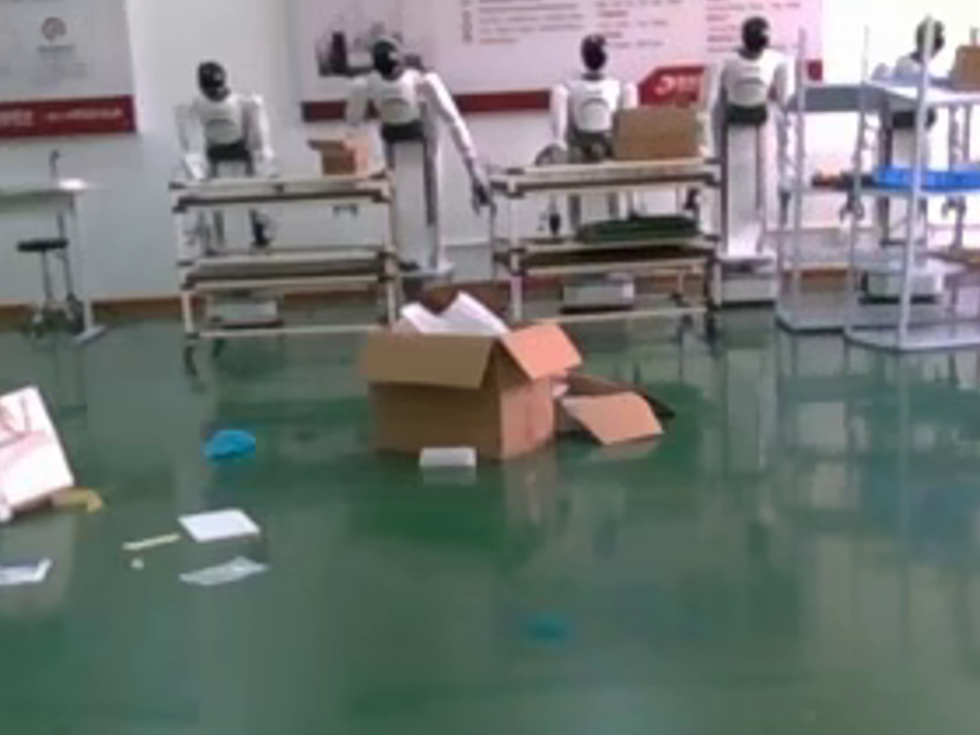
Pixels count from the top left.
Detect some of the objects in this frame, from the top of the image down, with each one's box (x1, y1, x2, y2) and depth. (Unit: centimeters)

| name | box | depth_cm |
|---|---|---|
| white humanoid robot | [700, 18, 794, 270] | 709.4 |
| white humanoid robot | [542, 35, 637, 228] | 703.8 |
| white humanoid robot | [346, 38, 490, 273] | 701.2 |
| white humanoid robot | [178, 60, 276, 252] | 704.9 |
| metal cart | [490, 158, 721, 326] | 677.1 |
| metal cart | [172, 175, 399, 364] | 689.8 |
| black stool | [18, 234, 84, 336] | 734.1 |
| open brown cardboard box | [360, 322, 662, 462] | 432.2 |
| white paper sheet | [178, 508, 262, 542] | 418.1 |

